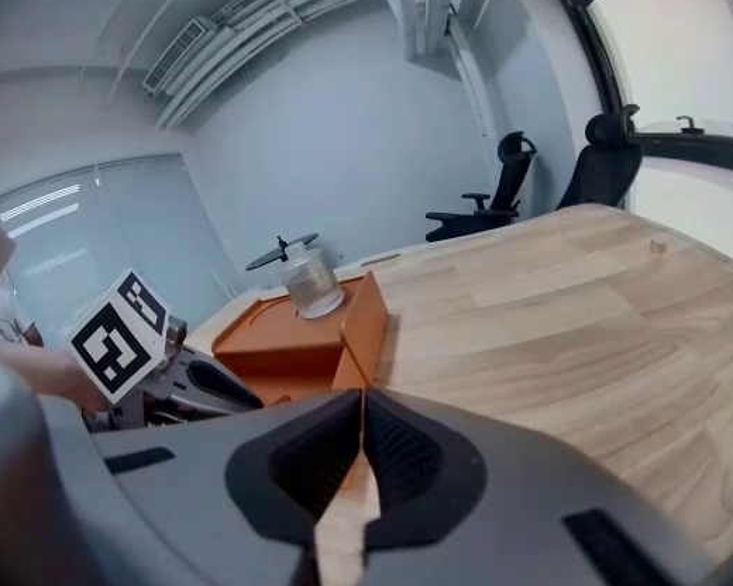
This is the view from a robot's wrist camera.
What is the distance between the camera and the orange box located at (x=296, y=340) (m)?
Approximately 0.238m.
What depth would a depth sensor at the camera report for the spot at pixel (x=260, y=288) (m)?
2.167m or so.
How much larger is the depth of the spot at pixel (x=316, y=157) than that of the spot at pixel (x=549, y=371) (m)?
Just about 1.631m.
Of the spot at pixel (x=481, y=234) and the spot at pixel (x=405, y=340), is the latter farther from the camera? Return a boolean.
false
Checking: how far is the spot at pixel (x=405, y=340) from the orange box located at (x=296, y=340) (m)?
Straight line: 0.139m.
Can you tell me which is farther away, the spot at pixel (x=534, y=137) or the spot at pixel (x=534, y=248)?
The spot at pixel (x=534, y=137), by depth.
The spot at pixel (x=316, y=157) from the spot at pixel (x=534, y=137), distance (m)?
1.789m
